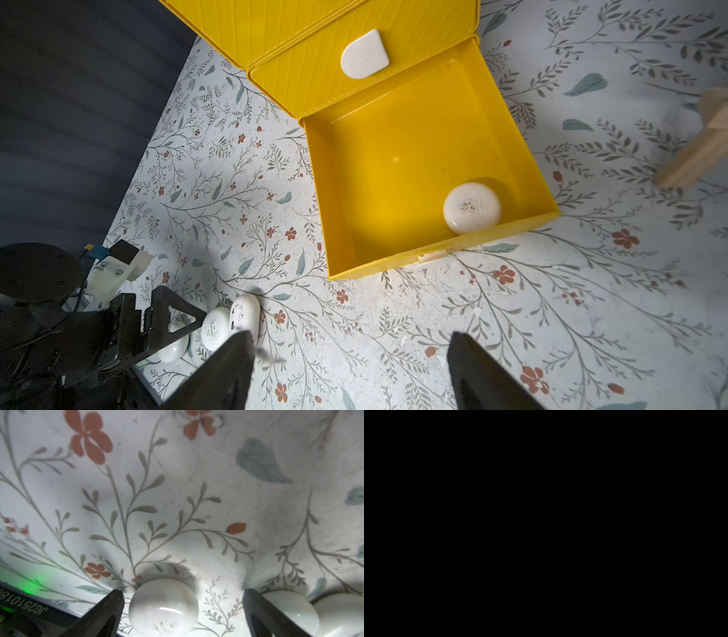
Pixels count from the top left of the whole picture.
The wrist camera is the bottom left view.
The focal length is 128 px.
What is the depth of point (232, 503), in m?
0.067
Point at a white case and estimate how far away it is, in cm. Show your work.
Pixel: (163, 606)
Opposite edges: (129, 607), (198, 607)
Size in the image = 198 - 129 = 69 px
Actual size ≈ 4.8 cm
Distance = focal length · actual size / size in the image = 128 · 4.8 / 69 = 8.9 cm
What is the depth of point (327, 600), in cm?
9.8
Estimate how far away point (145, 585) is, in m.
0.089
